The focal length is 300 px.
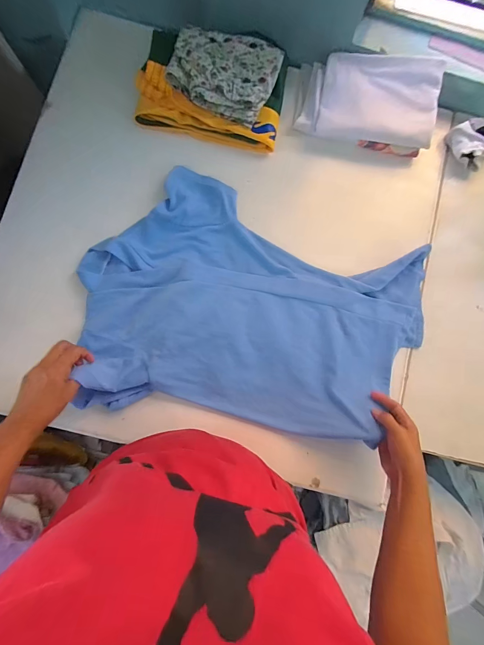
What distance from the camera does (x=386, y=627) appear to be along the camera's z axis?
336 millimetres

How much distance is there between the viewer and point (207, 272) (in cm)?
51.4

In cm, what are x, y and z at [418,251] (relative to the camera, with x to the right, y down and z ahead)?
(31.8, -12.7, 54.7)

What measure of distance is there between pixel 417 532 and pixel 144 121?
785 millimetres

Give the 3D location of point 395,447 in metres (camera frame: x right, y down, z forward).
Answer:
(0.224, 0.182, 0.443)

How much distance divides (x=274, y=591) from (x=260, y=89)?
0.709 metres

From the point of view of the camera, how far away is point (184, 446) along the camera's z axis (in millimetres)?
385

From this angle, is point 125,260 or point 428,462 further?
point 428,462

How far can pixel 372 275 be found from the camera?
21.68 inches

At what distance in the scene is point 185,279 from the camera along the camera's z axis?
1.691 feet

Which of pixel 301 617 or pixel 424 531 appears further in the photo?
pixel 424 531

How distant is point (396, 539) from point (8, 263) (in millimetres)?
750

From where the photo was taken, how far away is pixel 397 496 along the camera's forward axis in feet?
1.359

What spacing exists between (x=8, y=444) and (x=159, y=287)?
294 millimetres

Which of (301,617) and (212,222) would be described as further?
(212,222)

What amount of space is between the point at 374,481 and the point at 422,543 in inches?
5.14

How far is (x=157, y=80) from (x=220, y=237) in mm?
301

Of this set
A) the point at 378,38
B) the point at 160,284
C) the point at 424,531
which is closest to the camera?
the point at 424,531

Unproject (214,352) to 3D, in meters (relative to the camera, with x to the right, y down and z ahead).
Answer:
(-0.047, 0.052, 0.517)

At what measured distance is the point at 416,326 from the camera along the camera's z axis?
559mm

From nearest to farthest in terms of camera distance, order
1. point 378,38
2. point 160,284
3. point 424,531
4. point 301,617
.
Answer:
point 301,617 < point 424,531 < point 160,284 < point 378,38

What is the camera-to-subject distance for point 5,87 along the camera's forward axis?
33.47 inches

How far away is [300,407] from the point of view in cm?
52.4
